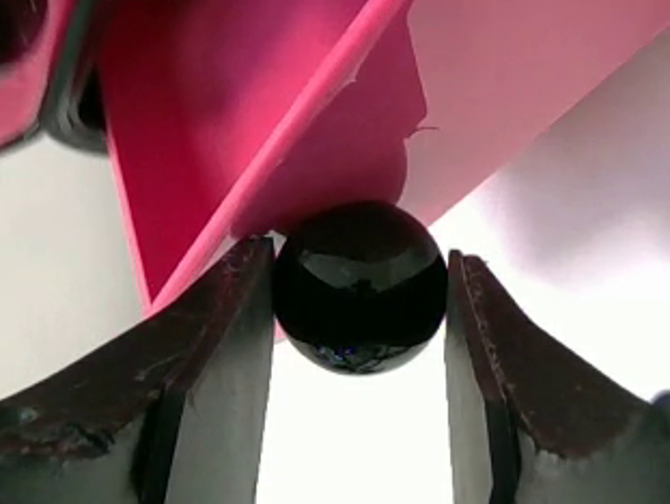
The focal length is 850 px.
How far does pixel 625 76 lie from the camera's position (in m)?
0.20

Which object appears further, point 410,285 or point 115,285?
point 115,285

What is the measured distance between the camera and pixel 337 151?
0.13 meters

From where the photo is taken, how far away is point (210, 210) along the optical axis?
8.84 inches

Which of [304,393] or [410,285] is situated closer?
[410,285]

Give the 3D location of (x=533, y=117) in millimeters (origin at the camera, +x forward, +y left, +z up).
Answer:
(138, -33, 22)

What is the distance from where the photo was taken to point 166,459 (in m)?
0.08

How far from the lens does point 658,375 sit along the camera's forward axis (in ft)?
0.69

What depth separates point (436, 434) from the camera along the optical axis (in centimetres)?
30.0

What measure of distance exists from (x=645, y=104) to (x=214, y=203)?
0.11 m

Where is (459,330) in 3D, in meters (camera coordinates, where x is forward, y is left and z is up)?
(0.113, -0.017, -0.010)

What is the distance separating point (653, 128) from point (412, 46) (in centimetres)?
11.6

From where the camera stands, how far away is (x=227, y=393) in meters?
0.11

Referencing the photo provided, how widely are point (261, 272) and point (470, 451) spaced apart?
4.6 centimetres

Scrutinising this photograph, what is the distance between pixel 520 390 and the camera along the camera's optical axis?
0.276ft

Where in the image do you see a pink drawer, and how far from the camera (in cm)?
[419,35], 10.5 cm

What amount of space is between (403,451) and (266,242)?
0.635 feet

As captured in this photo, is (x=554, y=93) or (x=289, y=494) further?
(x=289, y=494)
